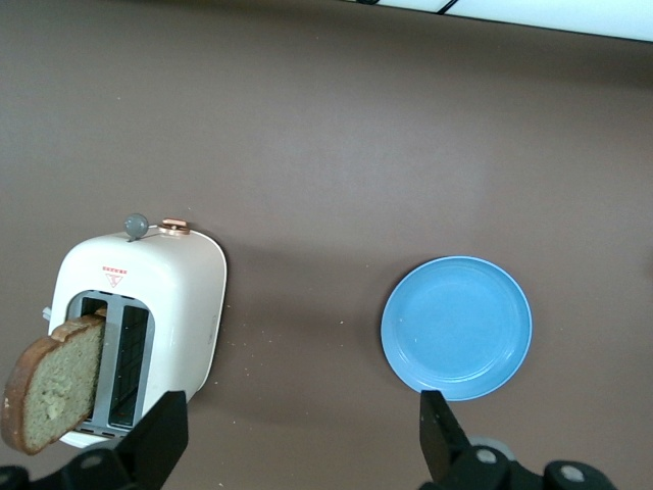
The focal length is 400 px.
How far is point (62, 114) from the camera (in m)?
0.518
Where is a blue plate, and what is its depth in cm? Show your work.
Location: (456, 324)
Edges: (386, 307), (527, 347)
Apparent size = √((527 - 386)² + (347 - 307)²) = 147 px
Real size ≈ 19.7 cm
Depth = focal length × real size / apparent size = 400 × 19.7 / 147 = 53.6 cm
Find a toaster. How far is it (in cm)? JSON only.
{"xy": [157, 278], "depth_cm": 37.6}
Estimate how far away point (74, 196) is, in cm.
53.0
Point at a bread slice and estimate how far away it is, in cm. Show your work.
Location: (53, 380)
Edges: (41, 449), (59, 326)
Apparent size = √((59 - 41)² + (449 - 326)²) = 124 px
Real size ≈ 10.6 cm
Depth = focal length × real size / apparent size = 400 × 10.6 / 124 = 34.2 cm
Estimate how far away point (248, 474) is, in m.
0.573
